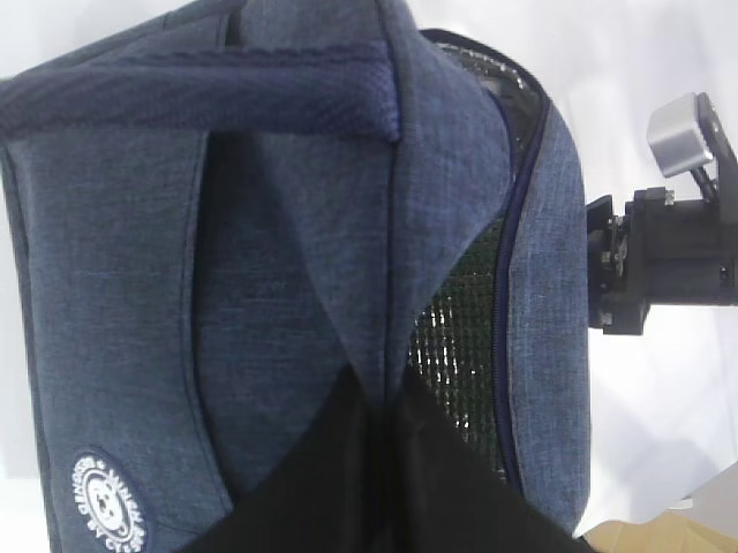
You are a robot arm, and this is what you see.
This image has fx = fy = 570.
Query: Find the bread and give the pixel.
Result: I can't spot any bread.
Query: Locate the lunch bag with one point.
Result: (x=128, y=288)
